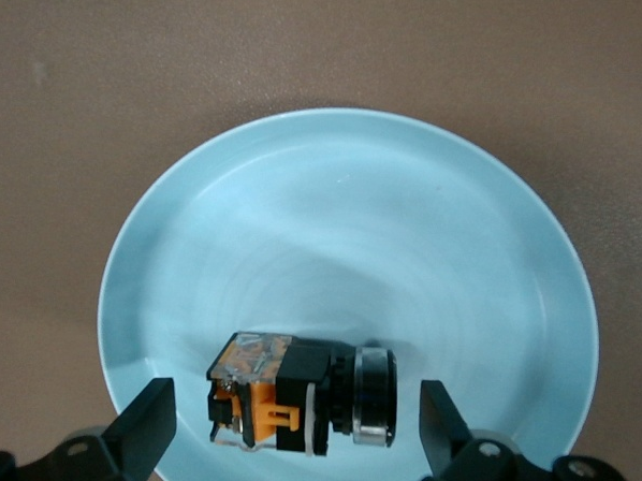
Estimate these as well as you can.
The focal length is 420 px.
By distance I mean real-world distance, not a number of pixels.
The estimated distance from point (355, 70) to point (261, 309) is 9.8 centimeters.
The scene depth at point (261, 309) is 16.8 centimeters.
Measured in 3D, the distance from point (498, 54) to point (336, 245) is 8.7 centimeters.
